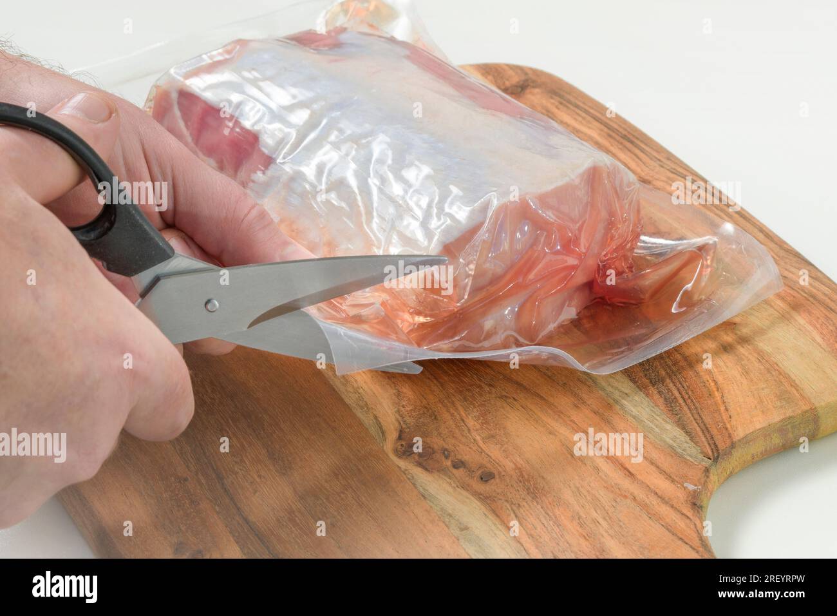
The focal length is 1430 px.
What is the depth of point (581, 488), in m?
0.456
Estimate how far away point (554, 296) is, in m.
0.505
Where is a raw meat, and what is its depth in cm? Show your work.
Pixel: (460, 205)
Opposite edges: (163, 80), (725, 316)
Size in pixels = √((725 − 163)² + (316 − 80)²) = 610 px
Actual size ≈ 21.9 cm
Depth = focal length × actual size / size in pixels = 1430 × 21.9 / 610 = 51.3 cm
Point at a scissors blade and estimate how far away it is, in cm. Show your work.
Pixel: (258, 290)
Opposite edges: (140, 308), (446, 259)
Size in pixels = √((446 − 140)² + (308 − 259)²) = 310 px
Actual size ≈ 9.3 cm
Depth = focal length × actual size / size in pixels = 1430 × 9.3 / 310 = 42.9 cm
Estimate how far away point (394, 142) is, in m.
0.510
